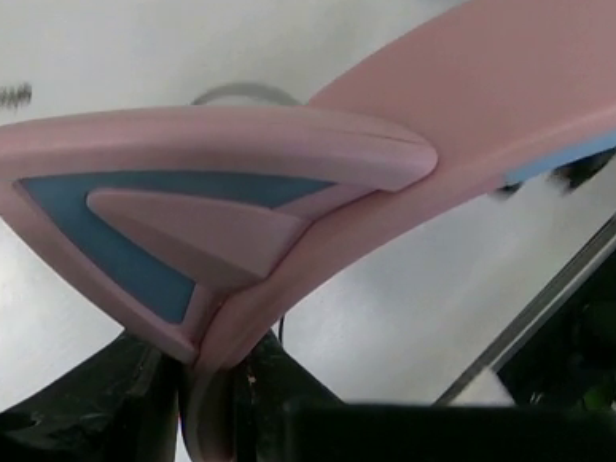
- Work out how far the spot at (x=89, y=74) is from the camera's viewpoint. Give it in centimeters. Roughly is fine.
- Roughly 42 centimeters from the viewpoint.
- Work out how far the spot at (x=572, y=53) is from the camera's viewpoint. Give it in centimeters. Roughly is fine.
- Roughly 8 centimeters from the viewpoint.
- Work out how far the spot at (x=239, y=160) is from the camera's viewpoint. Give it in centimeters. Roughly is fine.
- Roughly 8 centimeters from the viewpoint.
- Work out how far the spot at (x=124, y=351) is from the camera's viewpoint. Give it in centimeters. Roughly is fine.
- Roughly 10 centimeters from the viewpoint.
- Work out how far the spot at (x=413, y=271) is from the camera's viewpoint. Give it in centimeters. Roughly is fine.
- Roughly 52 centimeters from the viewpoint.
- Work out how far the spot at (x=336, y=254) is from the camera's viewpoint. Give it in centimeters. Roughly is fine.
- Roughly 9 centimeters from the viewpoint.
